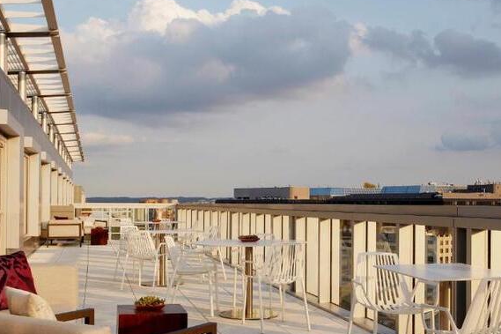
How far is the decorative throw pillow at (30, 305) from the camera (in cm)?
253.7
